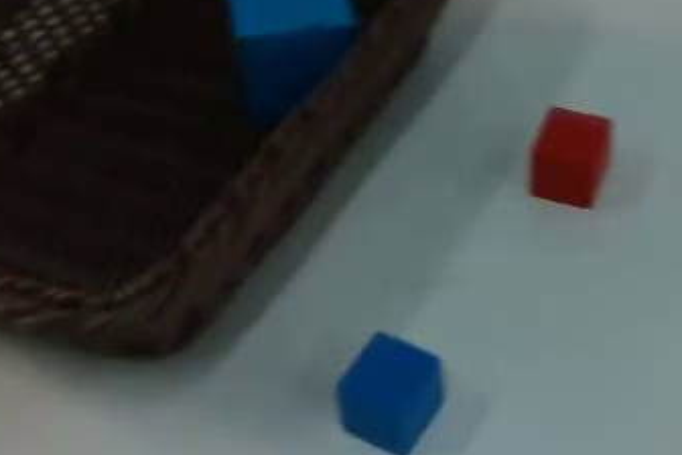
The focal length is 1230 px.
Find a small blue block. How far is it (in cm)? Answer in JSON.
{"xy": [388, 393], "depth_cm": 44.2}
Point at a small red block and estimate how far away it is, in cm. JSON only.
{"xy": [573, 145], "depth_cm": 52.3}
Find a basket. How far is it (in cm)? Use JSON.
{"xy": [49, 159], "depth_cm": 55.0}
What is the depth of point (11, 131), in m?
0.56
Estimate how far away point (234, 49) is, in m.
0.60
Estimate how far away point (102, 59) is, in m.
0.59
